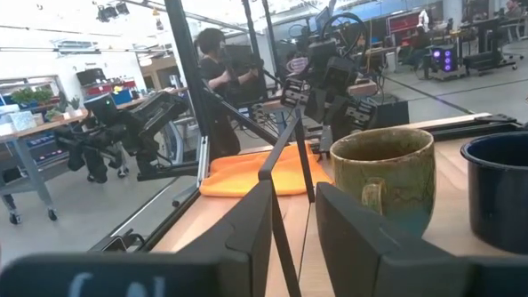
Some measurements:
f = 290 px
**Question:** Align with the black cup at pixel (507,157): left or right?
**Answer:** For the black cup, it's right.

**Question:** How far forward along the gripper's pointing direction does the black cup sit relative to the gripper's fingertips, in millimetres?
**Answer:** The black cup is 187 mm ahead.

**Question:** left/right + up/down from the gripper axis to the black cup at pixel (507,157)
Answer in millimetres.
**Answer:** Move 247 mm to the right and 57 mm down.

